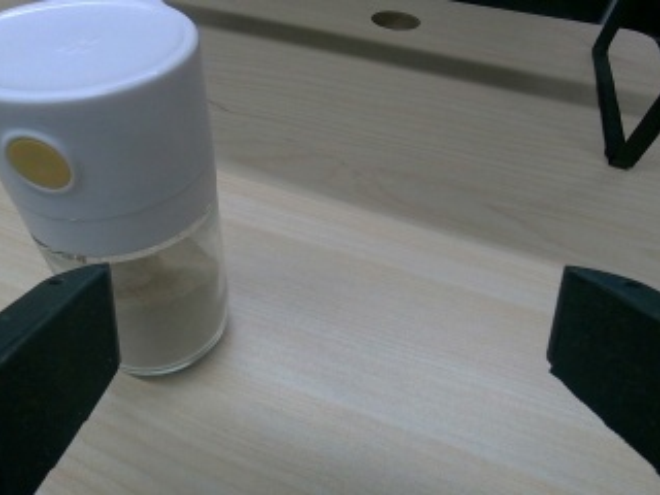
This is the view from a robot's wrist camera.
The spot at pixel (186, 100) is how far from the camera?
0.127 m.
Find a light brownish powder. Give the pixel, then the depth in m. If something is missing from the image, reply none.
(168, 300), 0.172 m
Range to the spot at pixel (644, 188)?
0.364 m.
